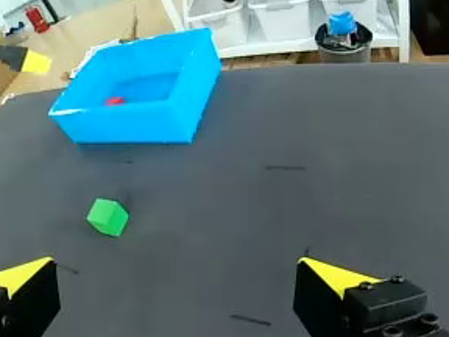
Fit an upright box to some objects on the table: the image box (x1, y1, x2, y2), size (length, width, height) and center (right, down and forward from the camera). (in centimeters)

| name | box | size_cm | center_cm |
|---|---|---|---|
| green cube | [87, 198, 129, 237] | [3.4, 3.4, 2.8] | [-12.8, 5.9, 35.3] |

